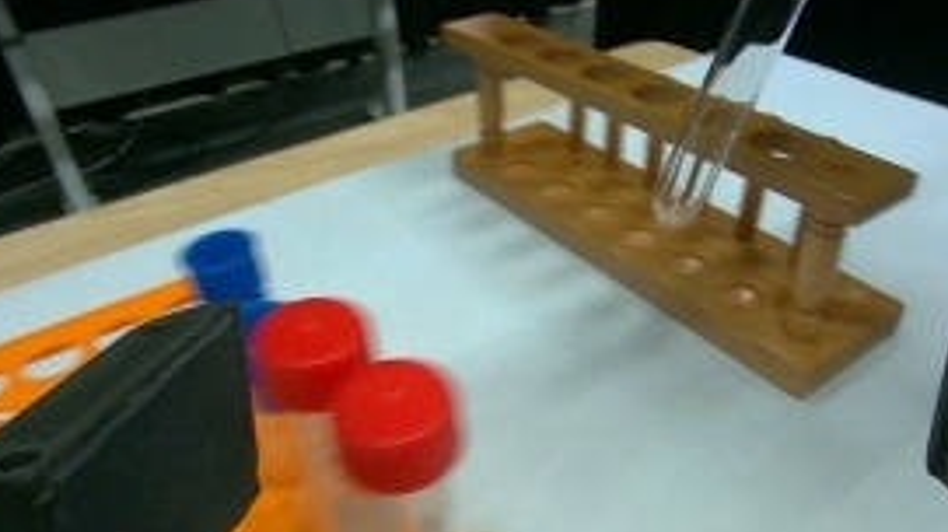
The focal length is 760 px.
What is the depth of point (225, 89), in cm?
213.5
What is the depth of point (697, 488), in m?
0.259
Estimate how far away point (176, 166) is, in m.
1.818
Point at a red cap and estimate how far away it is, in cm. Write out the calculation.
Location: (393, 400)
Endpoints: (395, 362), (395, 491)
Apparent size = 491 - 362 = 129 px
Real size ≈ 2.1 cm
Distance from the camera = focal length * real size / apparent size = 760 * 2.1 / 129 = 12.4 cm
